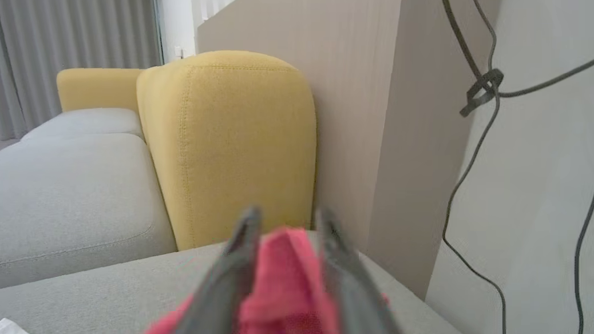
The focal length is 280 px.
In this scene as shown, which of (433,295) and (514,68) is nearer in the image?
(514,68)

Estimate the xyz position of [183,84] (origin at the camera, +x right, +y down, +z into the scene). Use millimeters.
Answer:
(-199, -145, 502)

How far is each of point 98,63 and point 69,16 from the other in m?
0.46

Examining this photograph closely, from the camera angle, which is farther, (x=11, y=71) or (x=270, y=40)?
(x=11, y=71)

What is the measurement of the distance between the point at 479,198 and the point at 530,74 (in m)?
0.24

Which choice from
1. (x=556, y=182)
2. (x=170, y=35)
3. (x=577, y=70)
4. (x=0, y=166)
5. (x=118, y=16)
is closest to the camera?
(x=577, y=70)

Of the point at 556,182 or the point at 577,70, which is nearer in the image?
the point at 577,70

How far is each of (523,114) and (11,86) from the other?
12.704ft

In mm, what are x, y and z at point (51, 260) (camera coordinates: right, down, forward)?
(-436, 164, 461)

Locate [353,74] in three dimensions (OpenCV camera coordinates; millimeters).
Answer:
(103, -168, 537)

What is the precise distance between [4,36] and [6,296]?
3.52 meters

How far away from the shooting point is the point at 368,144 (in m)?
0.52

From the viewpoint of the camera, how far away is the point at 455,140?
0.58 metres

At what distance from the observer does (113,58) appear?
3001 millimetres

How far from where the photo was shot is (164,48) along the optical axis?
2904 mm

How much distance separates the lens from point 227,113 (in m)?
0.51

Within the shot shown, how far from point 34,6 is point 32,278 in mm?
3410

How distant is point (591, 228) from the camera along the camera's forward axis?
0.43 meters

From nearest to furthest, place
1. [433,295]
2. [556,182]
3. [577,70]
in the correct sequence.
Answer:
1. [577,70]
2. [556,182]
3. [433,295]

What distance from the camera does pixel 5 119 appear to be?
2637mm

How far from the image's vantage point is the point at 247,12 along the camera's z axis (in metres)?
0.96

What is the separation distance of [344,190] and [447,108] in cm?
24.1

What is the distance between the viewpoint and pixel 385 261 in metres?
0.59
